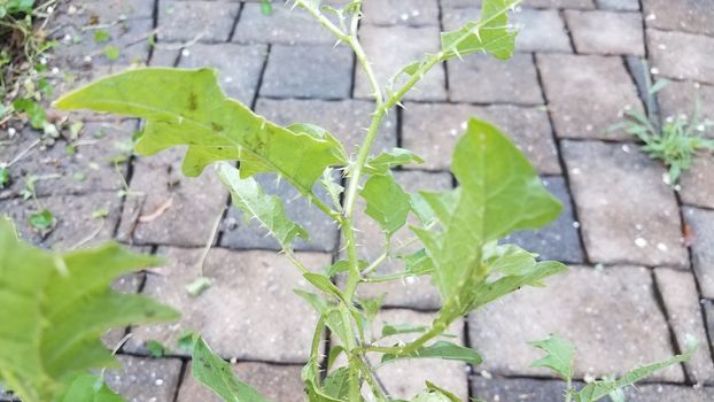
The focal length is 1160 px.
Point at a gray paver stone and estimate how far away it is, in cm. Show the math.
Position in the image: (582, 319)
Opposite edges: (470, 331), (665, 319)
Size in the image = √((665 − 470)² + (331 − 319)²) = 195 px
Physical size ≈ 19.0 cm
Depth = focal length × physical size / size in the image = 1160 × 19.0 / 195 = 113.0 cm
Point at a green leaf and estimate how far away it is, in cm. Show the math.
Position in the image: (209, 125)
Opposite edges: (57, 100), (342, 164)
Size in the image = √((342 − 57)² + (164 − 100)²) = 292 px
Physical size ≈ 14.4 cm
Depth = focal length × physical size / size in the image = 1160 × 14.4 / 292 = 57.2 cm
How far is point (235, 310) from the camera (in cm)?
113.3
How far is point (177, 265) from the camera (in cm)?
118.1
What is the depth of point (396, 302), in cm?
114.1
